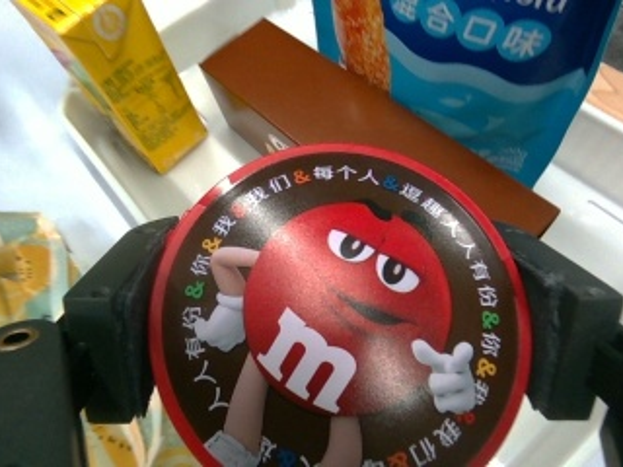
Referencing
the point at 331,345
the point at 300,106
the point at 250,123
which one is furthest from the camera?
the point at 250,123

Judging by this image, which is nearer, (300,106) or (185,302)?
(185,302)

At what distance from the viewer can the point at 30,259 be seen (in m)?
0.203

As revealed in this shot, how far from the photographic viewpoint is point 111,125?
0.883ft

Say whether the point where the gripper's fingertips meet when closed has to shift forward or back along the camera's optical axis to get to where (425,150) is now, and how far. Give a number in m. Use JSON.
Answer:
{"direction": "forward", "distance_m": 0.070}

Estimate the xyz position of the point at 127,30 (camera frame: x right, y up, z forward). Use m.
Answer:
(-0.085, 0.093, 0.191)

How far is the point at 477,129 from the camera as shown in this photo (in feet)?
0.622

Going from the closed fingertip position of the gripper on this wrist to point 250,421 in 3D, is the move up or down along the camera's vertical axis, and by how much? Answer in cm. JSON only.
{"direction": "down", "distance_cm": 2.5}

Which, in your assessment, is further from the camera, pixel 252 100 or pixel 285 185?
pixel 252 100

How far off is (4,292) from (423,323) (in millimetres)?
200

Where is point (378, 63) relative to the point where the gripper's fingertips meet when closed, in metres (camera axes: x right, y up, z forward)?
(0.025, 0.085, 0.082)

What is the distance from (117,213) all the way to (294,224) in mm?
217

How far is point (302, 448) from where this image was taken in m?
0.070

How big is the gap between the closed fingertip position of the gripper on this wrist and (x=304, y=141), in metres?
0.096

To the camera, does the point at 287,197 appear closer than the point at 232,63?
Yes

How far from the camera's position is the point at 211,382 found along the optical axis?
0.071 metres

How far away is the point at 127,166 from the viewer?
0.896 ft

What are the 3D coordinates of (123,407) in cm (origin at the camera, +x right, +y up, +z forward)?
(-3.2, -2.9, 7.0)

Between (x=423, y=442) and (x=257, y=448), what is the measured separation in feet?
0.090

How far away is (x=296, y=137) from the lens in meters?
0.196

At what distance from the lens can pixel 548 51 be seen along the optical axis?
0.146 m

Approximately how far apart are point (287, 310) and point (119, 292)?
0.028 metres

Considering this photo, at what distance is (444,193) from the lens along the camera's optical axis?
79 mm

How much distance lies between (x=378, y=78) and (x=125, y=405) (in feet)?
0.585

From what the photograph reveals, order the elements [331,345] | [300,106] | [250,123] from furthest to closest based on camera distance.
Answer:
[250,123], [300,106], [331,345]

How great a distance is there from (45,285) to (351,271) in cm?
17.8

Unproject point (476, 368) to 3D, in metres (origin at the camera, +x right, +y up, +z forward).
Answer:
(0.028, -0.023, 0.073)
